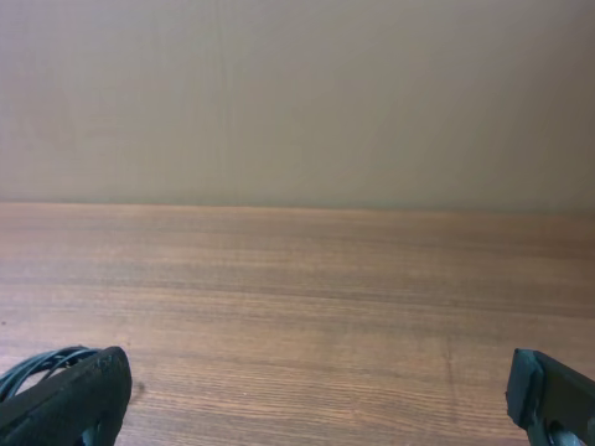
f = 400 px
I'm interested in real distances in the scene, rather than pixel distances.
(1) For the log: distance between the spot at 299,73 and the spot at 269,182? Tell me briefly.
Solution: roughly 172 mm
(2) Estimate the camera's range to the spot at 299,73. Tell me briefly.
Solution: 558 mm from the camera.
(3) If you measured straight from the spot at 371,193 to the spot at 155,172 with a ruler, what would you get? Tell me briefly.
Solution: Around 350 mm.
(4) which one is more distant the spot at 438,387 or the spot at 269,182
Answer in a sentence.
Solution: The farther one is the spot at 269,182.
